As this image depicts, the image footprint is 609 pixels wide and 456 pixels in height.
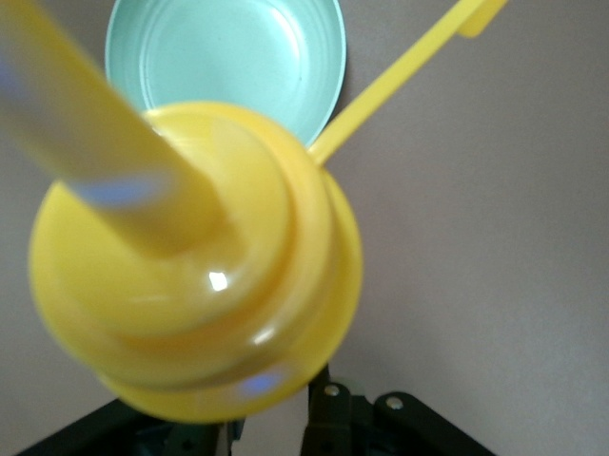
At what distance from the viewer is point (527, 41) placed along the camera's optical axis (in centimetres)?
26.8

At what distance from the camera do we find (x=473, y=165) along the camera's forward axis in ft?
0.933

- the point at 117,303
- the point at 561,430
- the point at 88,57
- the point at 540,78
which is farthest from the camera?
the point at 88,57

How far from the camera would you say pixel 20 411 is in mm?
397

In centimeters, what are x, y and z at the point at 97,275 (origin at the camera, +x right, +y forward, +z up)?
(-3.6, 6.3, -0.8)

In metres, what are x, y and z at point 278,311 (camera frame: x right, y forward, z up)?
(-0.005, 0.069, -0.015)

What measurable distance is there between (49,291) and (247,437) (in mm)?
340

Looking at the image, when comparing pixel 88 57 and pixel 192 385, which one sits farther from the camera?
pixel 88 57

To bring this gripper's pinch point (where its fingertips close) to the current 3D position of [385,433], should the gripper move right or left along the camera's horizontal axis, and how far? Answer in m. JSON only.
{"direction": "right", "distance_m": 0.033}

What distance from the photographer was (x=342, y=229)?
3.38 inches

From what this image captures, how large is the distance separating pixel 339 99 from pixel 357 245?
9.05 inches

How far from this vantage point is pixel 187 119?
77 mm

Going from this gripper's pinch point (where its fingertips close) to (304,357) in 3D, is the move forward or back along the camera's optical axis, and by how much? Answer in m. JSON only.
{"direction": "back", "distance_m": 0.082}

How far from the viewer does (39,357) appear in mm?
385

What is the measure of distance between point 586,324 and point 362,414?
0.263 meters

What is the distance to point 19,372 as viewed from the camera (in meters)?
0.392

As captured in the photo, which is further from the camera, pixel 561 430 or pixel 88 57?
pixel 88 57

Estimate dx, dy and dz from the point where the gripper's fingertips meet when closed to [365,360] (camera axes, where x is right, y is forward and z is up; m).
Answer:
(0.062, 0.152, -0.053)

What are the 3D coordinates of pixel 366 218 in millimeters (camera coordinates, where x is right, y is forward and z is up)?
(49, 304, 9)

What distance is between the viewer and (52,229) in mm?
68

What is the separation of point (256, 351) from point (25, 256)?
1.350 feet

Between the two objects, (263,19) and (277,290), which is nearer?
(277,290)

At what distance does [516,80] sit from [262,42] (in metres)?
0.199

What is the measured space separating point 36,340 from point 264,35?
0.380 m

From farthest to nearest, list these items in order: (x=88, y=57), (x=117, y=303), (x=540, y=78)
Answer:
1. (x=88, y=57)
2. (x=540, y=78)
3. (x=117, y=303)

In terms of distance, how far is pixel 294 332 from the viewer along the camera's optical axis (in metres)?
0.073

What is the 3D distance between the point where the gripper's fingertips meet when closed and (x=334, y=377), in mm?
177
